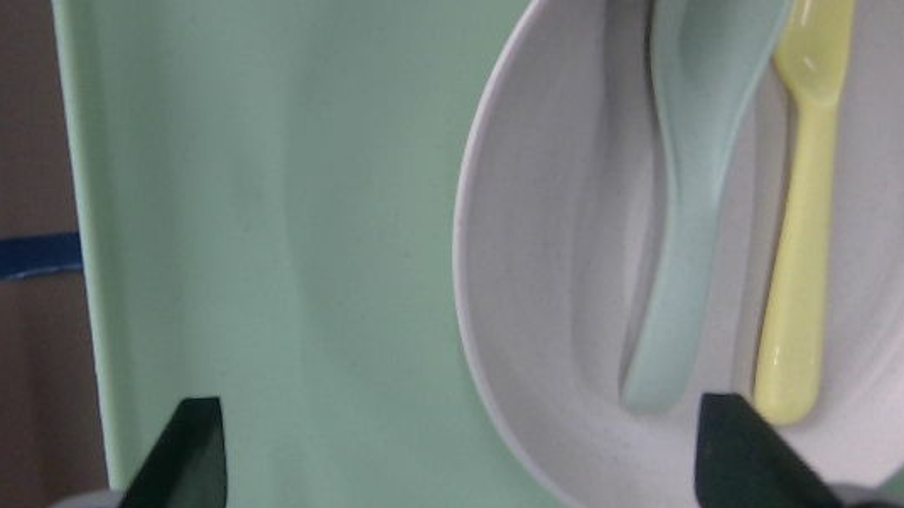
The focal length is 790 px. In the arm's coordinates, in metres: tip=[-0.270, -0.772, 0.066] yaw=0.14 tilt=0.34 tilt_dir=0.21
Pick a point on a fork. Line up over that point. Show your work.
Fork: at (817, 39)
Spot straight below the gripper: (373, 329)
Error right in the picture ~ 0.129 m
Error up in the picture ~ 0.076 m
Picture right, in the arm's axes = (cos(yaw), sin(yaw)) = (cos(0.14), sin(0.14)) = (0.990, 0.140)
Picture up, in the arm's axes = (-sin(yaw), cos(yaw)) = (-0.140, 0.990)
Move = error right * picture right + error up * picture up = 0.129 * (0.990, 0.140) + 0.076 * (-0.140, 0.990) = (0.117, 0.093) m
Target = tip + move = (-0.270, -0.772) + (0.117, 0.093) = (-0.153, -0.679) m
Distance to move = sqrt(0.117**2 + 0.093**2) = 0.149 m
Lined up to begin with (within 0.02 m)? 0.149 >= 0.02, so no
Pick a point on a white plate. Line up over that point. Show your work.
White plate: at (559, 205)
Spot straight below the gripper: (373, 329)
Error right in the picture ~ 0.052 m
Error up in the picture ~ 0.032 m
Picture right, in the arm's axes = (cos(yaw), sin(yaw)) = (cos(0.14), sin(0.14)) = (0.990, 0.140)
Picture up, in the arm's axes = (-sin(yaw), cos(yaw)) = (-0.140, 0.990)
Move = error right * picture right + error up * picture up = 0.052 * (0.990, 0.140) + 0.032 * (-0.140, 0.990) = (0.047, 0.039) m
Target = tip + move = (-0.270, -0.772) + (0.047, 0.039) = (-0.223, -0.733) m
Distance to move = sqrt(0.047**2 + 0.039**2) = 0.061 m
Lined up to begin with (within 0.02 m)? 0.061 >= 0.02, so no
